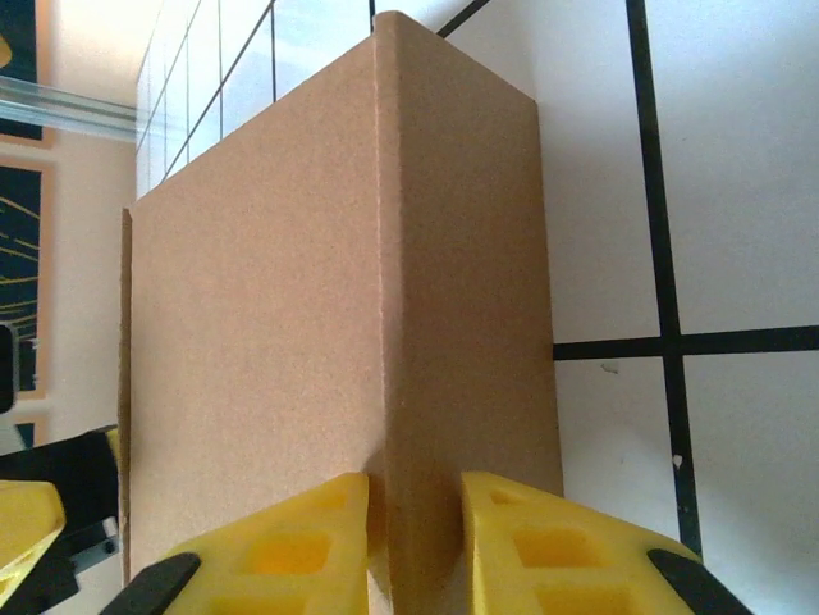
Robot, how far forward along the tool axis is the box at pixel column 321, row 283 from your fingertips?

Around 2.8 cm to go.

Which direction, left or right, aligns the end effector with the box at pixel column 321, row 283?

The box at pixel column 321, row 283? left.

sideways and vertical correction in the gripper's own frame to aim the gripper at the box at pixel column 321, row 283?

It's 2.0 cm to the left and 3.1 cm up in the gripper's frame.

